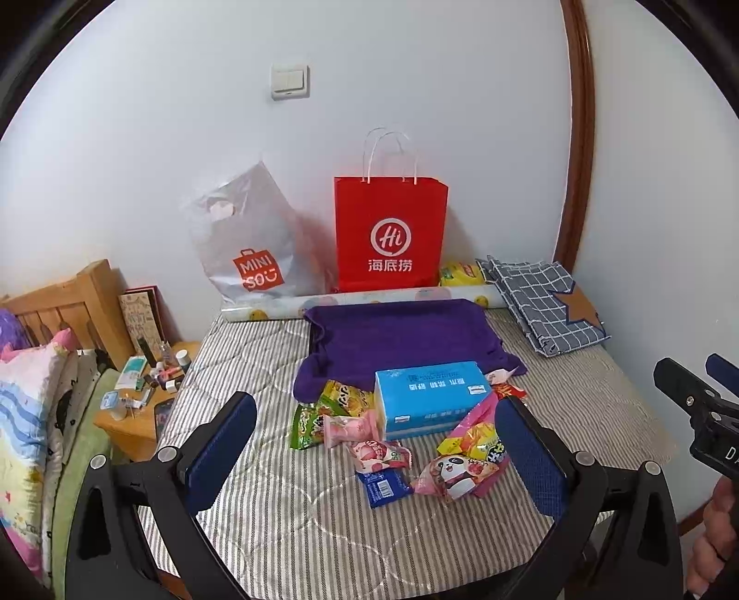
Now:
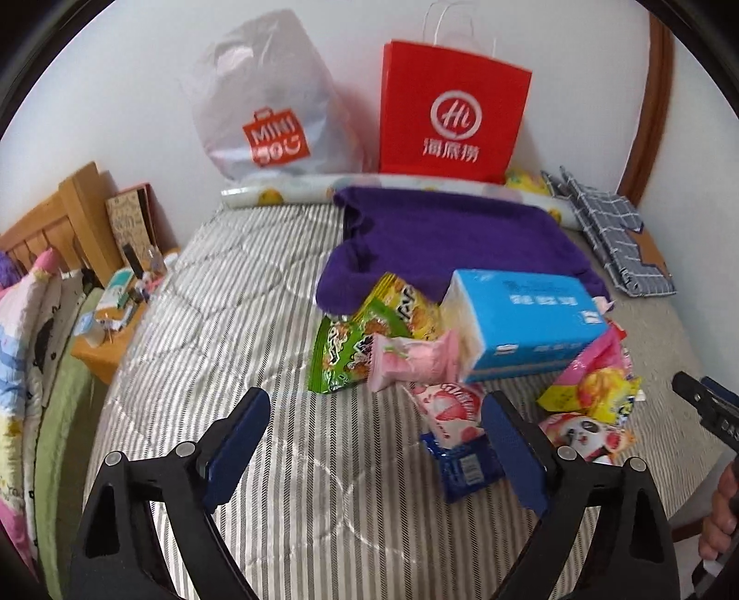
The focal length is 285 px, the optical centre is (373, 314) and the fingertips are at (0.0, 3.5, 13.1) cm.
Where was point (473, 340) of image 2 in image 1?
[383, 415]
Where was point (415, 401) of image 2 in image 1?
[351, 452]
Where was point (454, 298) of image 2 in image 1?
[377, 389]
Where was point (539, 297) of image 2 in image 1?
[432, 383]
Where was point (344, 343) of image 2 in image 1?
[308, 420]
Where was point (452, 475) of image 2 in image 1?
[373, 492]
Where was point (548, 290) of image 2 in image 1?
[442, 376]
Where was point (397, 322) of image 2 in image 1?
[338, 407]
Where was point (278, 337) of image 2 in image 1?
[271, 418]
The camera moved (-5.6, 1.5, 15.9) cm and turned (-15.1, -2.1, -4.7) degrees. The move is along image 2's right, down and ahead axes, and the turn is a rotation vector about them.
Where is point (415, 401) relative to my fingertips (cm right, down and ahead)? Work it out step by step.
Same point in image 1: (351, 452)
Lens distortion: too large to triangulate
Depth by eye ≈ 20.3 cm
Right of the camera ≈ 3.1 cm
Down from the camera ≈ 6.5 cm
From the fingertips = (right, down, depth) - fingertips = (3.1, 6.5, 20.3) - (0.0, 3.5, 13.1) = (3.1, 3.0, 7.2) cm
If I closed now, would that point be between the fingertips? no
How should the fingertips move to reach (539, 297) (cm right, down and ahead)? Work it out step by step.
Same point in image 1: (432, 383)
Lens distortion: too large to triangulate
Depth by eye ≈ 21.7 cm
Right of the camera ≈ 14.4 cm
Down from the camera ≈ -1.4 cm
From the fingertips = (right, down, depth) - fingertips = (14.4, -1.4, 21.7) - (0.0, 3.5, 13.1) = (14.4, -4.9, 8.6) cm
If I closed now, would that point be between the fingertips? no
